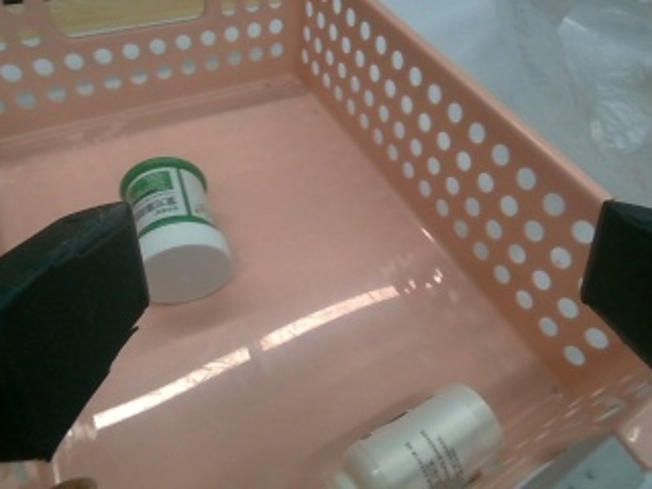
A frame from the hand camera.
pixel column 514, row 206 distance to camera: 181 millimeters
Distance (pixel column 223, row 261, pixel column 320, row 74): 155 millimeters
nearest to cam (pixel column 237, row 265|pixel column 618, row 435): Pixel column 618, row 435
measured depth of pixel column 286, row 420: 176 millimeters
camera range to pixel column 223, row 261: 188 millimeters
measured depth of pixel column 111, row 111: 268 millimeters
